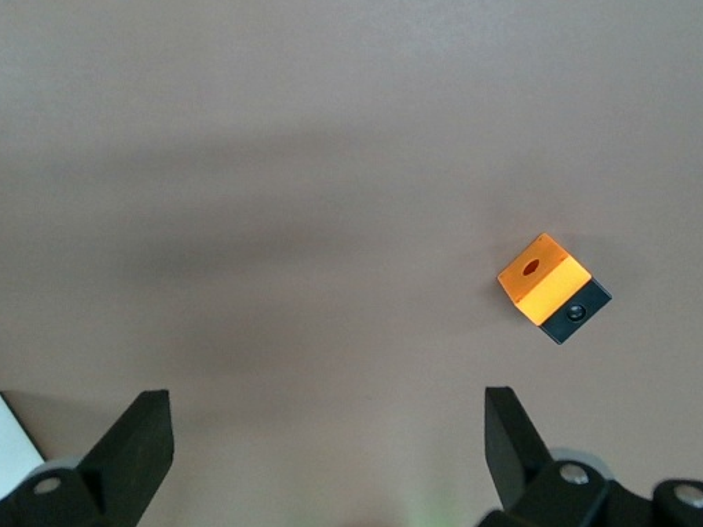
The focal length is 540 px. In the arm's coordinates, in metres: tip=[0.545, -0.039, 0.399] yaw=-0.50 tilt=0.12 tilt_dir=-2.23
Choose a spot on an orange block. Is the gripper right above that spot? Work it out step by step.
Orange block: pixel (549, 283)
Spot straight below the gripper: (355, 171)
Error right in the picture ~ 0.184 m
Error up in the picture ~ -0.098 m
Picture right, in the arm's axes = (cos(yaw), sin(yaw)) = (cos(-0.50), sin(-0.50)) = (0.878, -0.479)
Picture up, in the arm's axes = (-sin(yaw), cos(yaw)) = (0.479, 0.878)
Move = error right * picture right + error up * picture up = 0.184 * (0.878, -0.479) + (-0.098) * (0.479, 0.878) = (0.115, -0.174) m
Goal = tip + move = (0.545, -0.039) + (0.115, -0.174) = (0.660, -0.213) m
Length of the move = sqrt(0.115**2 + (-0.174)**2) = 0.209 m
Lined up (within 0.02 m)? 0.209 >= 0.02, so no
